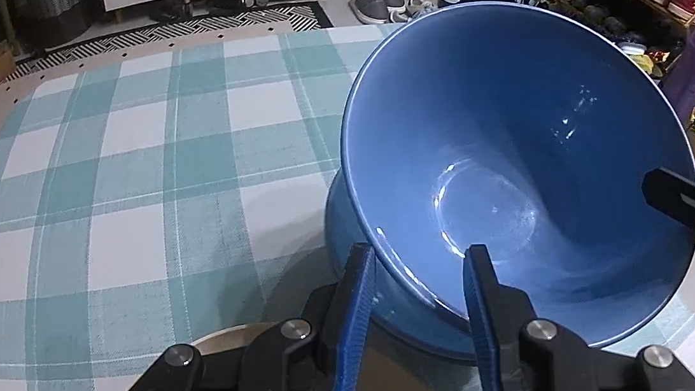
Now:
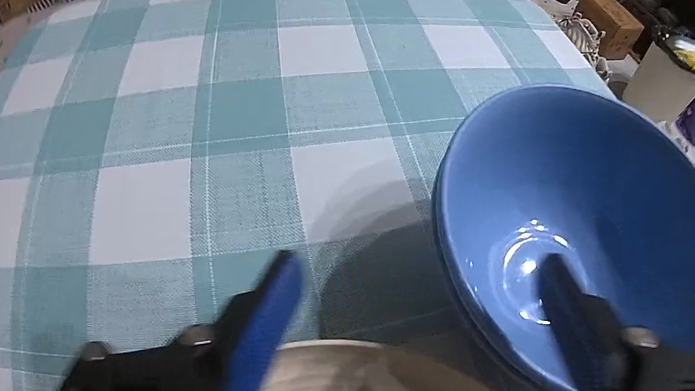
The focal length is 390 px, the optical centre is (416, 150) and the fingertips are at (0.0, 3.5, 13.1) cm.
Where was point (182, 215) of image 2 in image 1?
[158, 247]
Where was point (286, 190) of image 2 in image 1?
[237, 222]
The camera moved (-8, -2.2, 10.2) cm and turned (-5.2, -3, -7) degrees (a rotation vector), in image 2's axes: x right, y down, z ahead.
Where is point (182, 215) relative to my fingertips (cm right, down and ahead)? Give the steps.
Match in image 1: (158, 247)
Lens distortion: too large to triangulate
Depth by eye ≈ 25.4 cm
Right of the camera ≈ -17.8 cm
Down from the camera ≈ 4.9 cm
Offset = (right, down, depth) − fingertips = (-17.8, 4.9, 25.4) − (0.0, 3.5, 13.1) = (-17.8, 1.4, 12.3) cm
Between the fingers? no
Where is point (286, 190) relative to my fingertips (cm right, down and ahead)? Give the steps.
Match in image 1: (237, 222)
Lens distortion: too large to triangulate
Depth by eye ≈ 29.2 cm
Right of the camera ≈ -10.2 cm
Down from the camera ≈ 3.1 cm
Offset = (right, down, depth) − fingertips = (-10.2, 3.1, 29.2) − (0.0, 3.5, 13.1) = (-10.2, -0.4, 16.1) cm
Between the fingers? no
